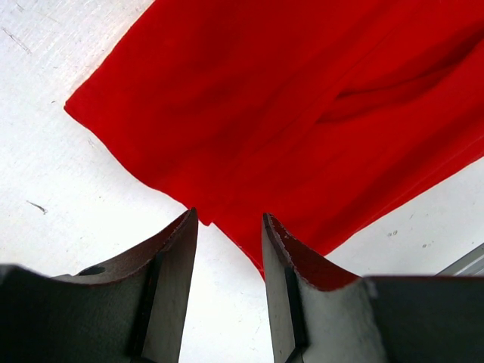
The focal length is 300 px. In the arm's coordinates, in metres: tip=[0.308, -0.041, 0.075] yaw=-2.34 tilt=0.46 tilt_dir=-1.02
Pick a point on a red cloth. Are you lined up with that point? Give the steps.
Red cloth: pixel (313, 113)
Spot straight below the gripper: (222, 171)
Offset right in the image ≈ 0.061 m
Offset up in the image ≈ 0.039 m
Image right, in the arm's axes = (cos(yaw), sin(yaw)) = (cos(-2.34), sin(-2.34)) = (-0.696, -0.718)
Image up, in the arm's axes = (-sin(yaw), cos(yaw)) = (0.718, -0.696)
Move = offset right * image right + offset up * image up = 0.061 * (-0.696, -0.718) + 0.039 * (0.718, -0.696) = (-0.014, -0.071) m
Goal = tip + move = (0.308, -0.041) + (-0.014, -0.071) = (0.294, -0.112) m
Distance to move = sqrt((-0.014)^2 + (-0.071)^2) = 0.072 m
Lined up (within 0.02 m)? 0.072 >= 0.02, so no
